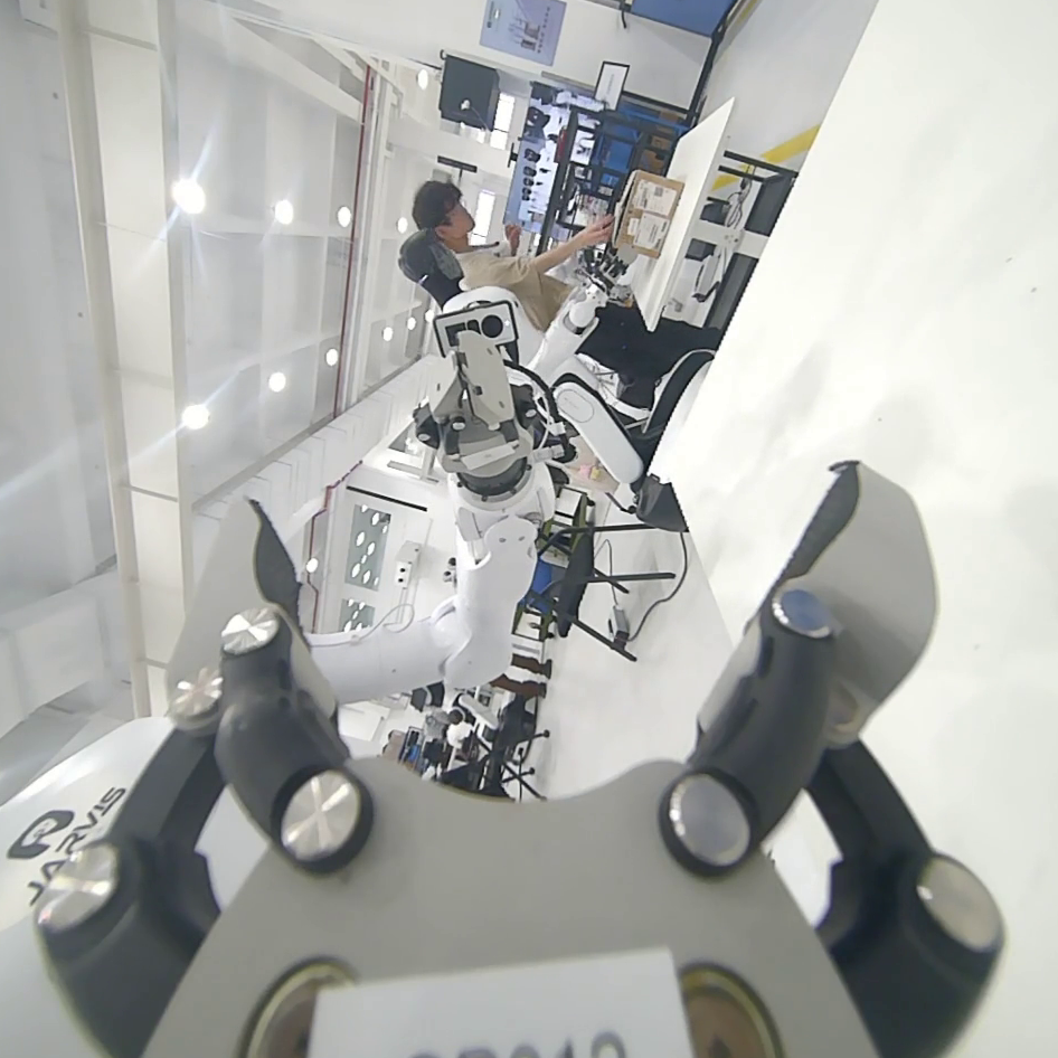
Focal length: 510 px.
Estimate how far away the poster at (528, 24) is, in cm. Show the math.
Real size ~ 59.6 cm
Edge pixels: (485, 12), (559, 34)
Apparent size = sqrt((559 - 485)**2 + (34 - 12)**2) = 77 px
Distance = focal length * real size / apparent size = 510 * 59.6 / 77 = 394.8 cm
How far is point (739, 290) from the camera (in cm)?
229.8
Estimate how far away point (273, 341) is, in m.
4.798
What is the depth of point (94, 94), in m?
2.972
